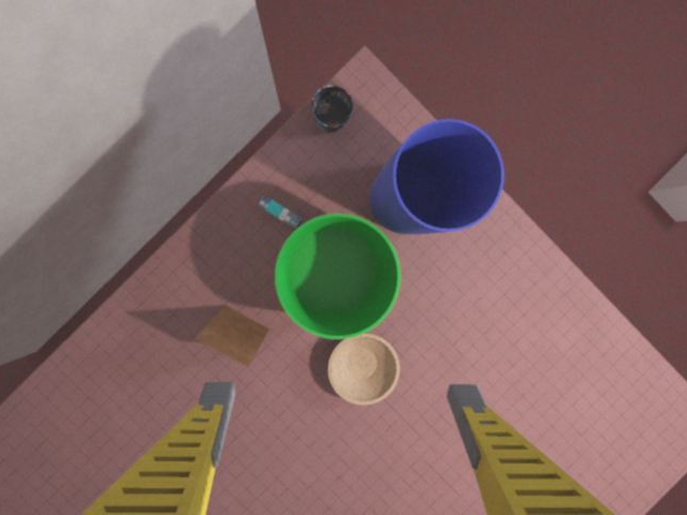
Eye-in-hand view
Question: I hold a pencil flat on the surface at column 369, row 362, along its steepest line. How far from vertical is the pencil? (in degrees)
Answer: ~90 deg

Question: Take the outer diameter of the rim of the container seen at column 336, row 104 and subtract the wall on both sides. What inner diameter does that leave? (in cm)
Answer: ~5.6 cm

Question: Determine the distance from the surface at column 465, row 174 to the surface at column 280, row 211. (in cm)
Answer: ~26.0 cm

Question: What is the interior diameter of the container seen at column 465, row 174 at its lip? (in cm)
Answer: ~11.2 cm

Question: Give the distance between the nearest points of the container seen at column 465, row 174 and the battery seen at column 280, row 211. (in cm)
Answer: ~10.7 cm

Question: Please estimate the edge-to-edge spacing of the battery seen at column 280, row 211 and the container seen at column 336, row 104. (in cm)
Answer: ~12.9 cm

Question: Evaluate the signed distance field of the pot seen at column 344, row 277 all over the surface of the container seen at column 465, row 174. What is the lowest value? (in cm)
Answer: ~2.1 cm

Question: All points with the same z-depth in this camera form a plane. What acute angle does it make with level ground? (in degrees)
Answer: ~5 deg

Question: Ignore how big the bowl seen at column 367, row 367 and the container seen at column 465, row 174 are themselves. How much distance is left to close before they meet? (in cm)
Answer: ~15.4 cm

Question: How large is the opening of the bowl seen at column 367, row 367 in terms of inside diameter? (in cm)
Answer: ~9.6 cm

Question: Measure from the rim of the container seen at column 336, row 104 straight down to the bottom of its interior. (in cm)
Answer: ~3.1 cm

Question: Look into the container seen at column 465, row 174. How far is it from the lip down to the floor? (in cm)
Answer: ~19.2 cm

